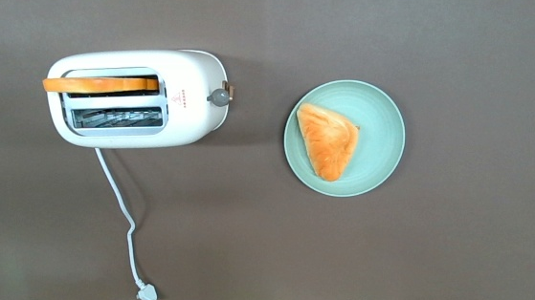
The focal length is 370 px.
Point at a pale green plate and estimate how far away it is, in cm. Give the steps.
Position in the image: (361, 101)
Edge pixels: (284, 138), (404, 138)
Span in the image = 404 - 284 = 120 px
True span ~ 19.9 cm
Depth = focal length * true span / span in the image = 370 * 19.9 / 120 = 61.4 cm
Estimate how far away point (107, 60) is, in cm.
48.0
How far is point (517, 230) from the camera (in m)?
0.655
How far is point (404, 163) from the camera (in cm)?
64.1
